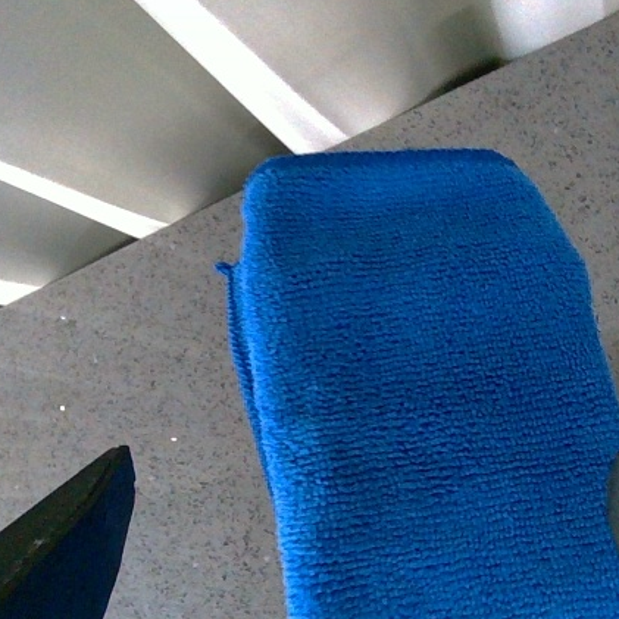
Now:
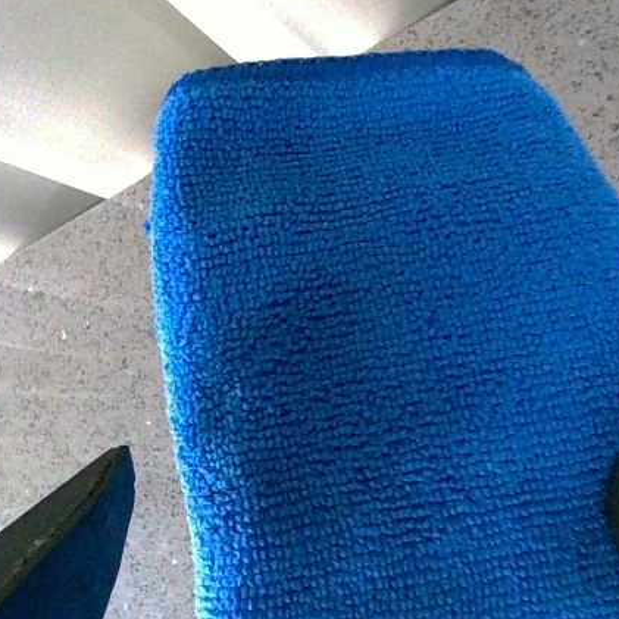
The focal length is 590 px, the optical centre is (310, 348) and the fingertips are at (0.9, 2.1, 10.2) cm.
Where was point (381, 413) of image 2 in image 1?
[416, 404]
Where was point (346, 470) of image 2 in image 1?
[392, 443]
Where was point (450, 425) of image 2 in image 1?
[465, 413]
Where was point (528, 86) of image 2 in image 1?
[517, 176]
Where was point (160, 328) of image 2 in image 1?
[252, 342]
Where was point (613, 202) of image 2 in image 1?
[577, 262]
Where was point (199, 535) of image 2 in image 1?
[285, 489]
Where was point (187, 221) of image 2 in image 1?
[275, 265]
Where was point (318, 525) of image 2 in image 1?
[373, 480]
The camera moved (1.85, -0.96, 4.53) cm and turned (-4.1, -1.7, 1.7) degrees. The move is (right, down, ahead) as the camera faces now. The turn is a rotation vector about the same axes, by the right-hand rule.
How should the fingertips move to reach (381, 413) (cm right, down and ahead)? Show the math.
In image 1: (416, 404)
Lens distortion: small
With the camera's turn undone = (416, 404) rotated by (4.1, 1.7, -1.7) degrees = (435, 358)
Parallax in y = 358 - 413 = -55 px
Pixels from centre = 358 - 348 = 10 px
Depth = (focal length * move down - pixels from centre * move ahead) / parallax = (590 * (-0.96) - 10 * 4.53) / (-55) = (-566.4 - 45.3) / (-55) = -611.7 / (-55) = 11.1 cm
Right of the camera = (x - centre x) * depth / focal length = (381 - 310) * 11.1 / 590 = 1.3 cm
Down from the camera = (y - centre y) * depth / focal length = (413 - 348) * 11.1 / 590 = 1.2 cm
From the fingertips = (right, down, depth) - fingertips = (1.3, 1.2, 11.1) - (0.9, 2.1, 10.2) = (0.4, -0.9, 0.9) cm
Would closing now pinch that exact spot? maybe
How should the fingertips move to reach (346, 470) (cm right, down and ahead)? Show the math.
In image 1: (392, 443)
Lens distortion: small
With the camera's turn undone = (392, 443) rotated by (4.1, 1.7, -1.7) degrees = (411, 398)
Parallax in y = 398 - 470 = -72 px
Pixels from centre = 398 - 348 = 50 px
Depth = (focal length * move down - pixels from centre * move ahead) / parallax = (590 * (-0.96) - 50 * 4.53) / (-72) = (-566.4 - 226.5) / (-72) = -792.9 / (-72) = 11.0 cm
Right of the camera = (x - centre x) * depth / focal length = (346 - 310) * 11.0 / 590 = 0.7 cm
Down from the camera = (y - centre y) * depth / focal length = (470 - 348) * 11.0 / 590 = 2.3 cm
From the fingertips = (right, down, depth) - fingertips = (0.7, 2.3, 11.0) - (0.9, 2.1, 10.2) = (-0.2, 0.2, 0.8) cm
Would closing now pinch that exact spot? maybe
